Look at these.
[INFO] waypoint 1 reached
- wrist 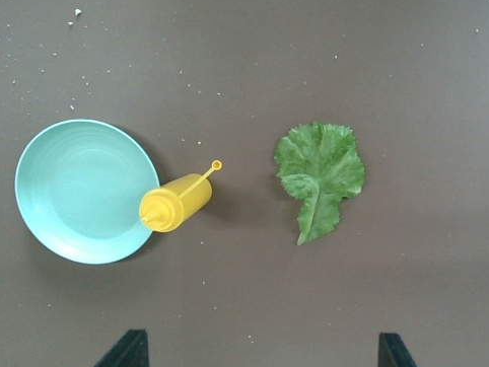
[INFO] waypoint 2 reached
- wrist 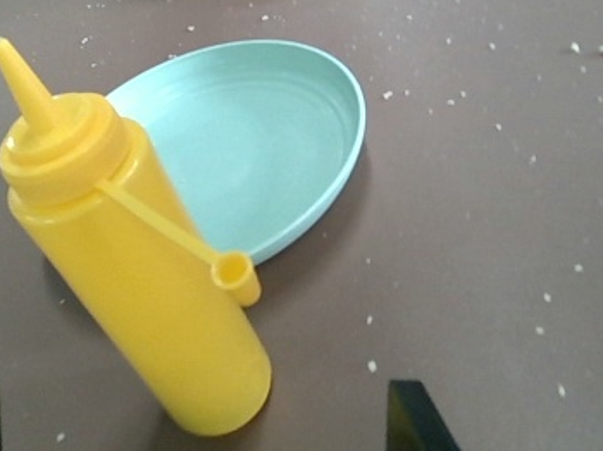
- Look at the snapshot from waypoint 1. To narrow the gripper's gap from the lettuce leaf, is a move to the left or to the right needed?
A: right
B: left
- A
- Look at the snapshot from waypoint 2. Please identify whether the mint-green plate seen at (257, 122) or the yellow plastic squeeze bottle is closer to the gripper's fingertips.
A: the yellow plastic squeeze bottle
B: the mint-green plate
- A
